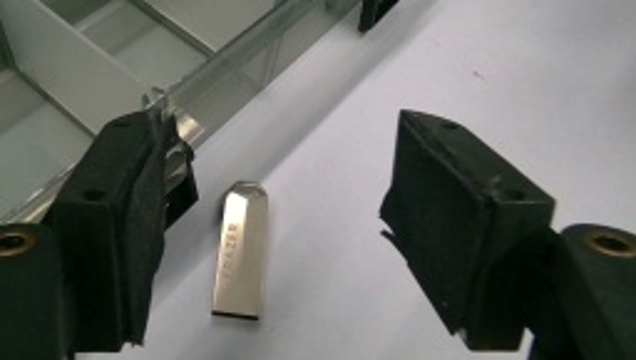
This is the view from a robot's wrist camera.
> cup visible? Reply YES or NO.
NO
> How far back from the spot at pixel x=150, y=356 is the spot at pixel x=291, y=36 along the optical axis? Roughly is fine.
It's 4 centimeters farther away.
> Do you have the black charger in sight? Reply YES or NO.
NO
> Where in the image can you see a small metal flash drive?
x=239, y=252
